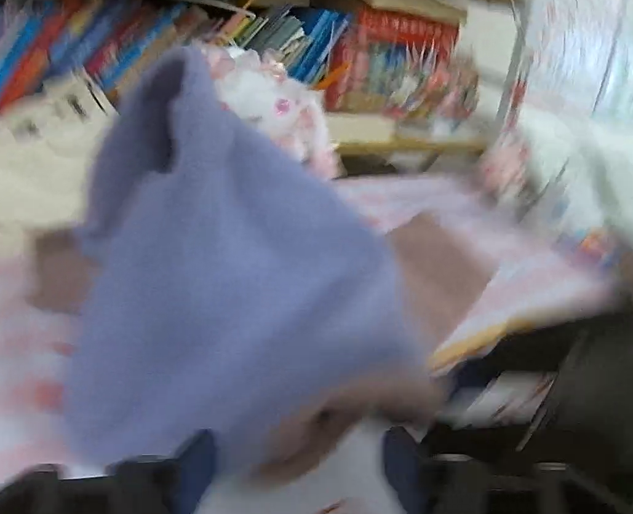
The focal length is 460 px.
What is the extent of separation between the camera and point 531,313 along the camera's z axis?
40.8 centimetres

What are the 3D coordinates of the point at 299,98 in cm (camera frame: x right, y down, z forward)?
(-1.7, -17.0, 47.0)

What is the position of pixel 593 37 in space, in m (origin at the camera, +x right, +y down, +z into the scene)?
(0.922, -0.780, 1.219)

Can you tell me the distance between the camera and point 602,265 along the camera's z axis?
0.544m

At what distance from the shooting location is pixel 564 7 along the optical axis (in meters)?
1.088

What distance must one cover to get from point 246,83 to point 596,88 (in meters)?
1.509

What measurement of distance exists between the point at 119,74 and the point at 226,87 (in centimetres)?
16.2

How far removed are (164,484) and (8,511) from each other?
3.5 cm

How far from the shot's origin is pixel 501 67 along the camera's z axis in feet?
2.305

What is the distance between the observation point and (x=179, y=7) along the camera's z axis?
476 mm

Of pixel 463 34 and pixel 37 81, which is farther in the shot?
pixel 463 34

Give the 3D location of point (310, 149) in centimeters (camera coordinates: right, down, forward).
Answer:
(-0.6, -12.3, 51.8)

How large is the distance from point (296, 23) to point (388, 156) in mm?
235

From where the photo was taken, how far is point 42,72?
0.425 m

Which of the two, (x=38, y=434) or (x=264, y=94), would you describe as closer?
(x=38, y=434)

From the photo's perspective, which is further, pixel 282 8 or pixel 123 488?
pixel 282 8

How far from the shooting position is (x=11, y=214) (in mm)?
364

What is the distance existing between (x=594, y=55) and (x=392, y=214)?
132.5cm

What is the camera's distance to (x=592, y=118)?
146.6cm

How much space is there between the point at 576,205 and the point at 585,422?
0.588m

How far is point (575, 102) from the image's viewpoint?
1.356 meters

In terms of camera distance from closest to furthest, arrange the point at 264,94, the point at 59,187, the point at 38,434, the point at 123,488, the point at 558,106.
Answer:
1. the point at 123,488
2. the point at 38,434
3. the point at 59,187
4. the point at 264,94
5. the point at 558,106

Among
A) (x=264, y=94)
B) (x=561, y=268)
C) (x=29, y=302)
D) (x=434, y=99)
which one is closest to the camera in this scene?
(x=29, y=302)
